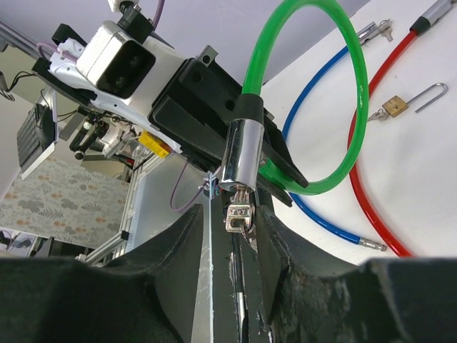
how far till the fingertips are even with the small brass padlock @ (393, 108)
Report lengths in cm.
Around 28.3 cm
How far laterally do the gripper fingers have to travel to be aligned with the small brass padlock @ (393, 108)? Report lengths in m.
Right: 0.257 m
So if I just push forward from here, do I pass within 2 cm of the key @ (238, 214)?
Yep
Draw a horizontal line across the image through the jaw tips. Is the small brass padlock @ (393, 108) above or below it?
Above
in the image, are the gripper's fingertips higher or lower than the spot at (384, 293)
Higher
